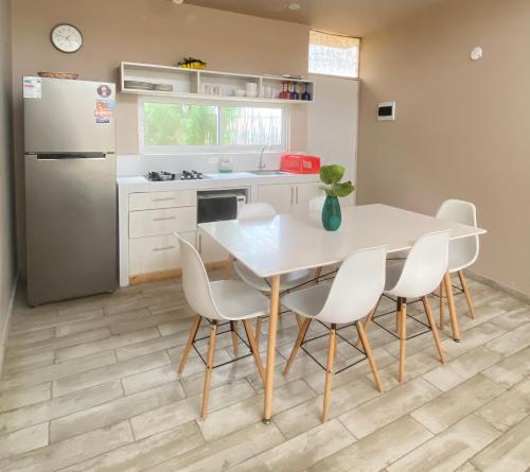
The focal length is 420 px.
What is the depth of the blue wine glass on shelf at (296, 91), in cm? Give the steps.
Endpoints: (296, 83), (295, 100)
Actual span ≈ 18.7 cm
Span in the image = √((296 - 295)² + (100 - 83)²) = 17 px
Depth = focal length · actual span / span in the image = 420 · 18.7 / 17 = 462.0 cm
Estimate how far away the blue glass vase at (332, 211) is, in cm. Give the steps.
Endpoints: (331, 195), (331, 231)
Actual span ≈ 21.9 cm
Span in the image = 231 - 195 = 36 px
Depth = focal length · actual span / span in the image = 420 · 21.9 / 36 = 255.5 cm
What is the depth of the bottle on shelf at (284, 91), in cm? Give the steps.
Endpoints: (285, 81), (283, 99)
Actual span ≈ 20.0 cm
Span in the image = √((285 - 283)² + (99 - 81)²) = 18 px
Depth = focal length · actual span / span in the image = 420 · 20.0 / 18 = 466.7 cm
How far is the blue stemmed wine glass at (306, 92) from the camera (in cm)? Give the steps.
Endpoints: (306, 84), (306, 100)
Actual span ≈ 18.4 cm
Span in the image = 100 - 84 = 16 px
Depth = focal length · actual span / span in the image = 420 · 18.4 / 16 = 483.0 cm
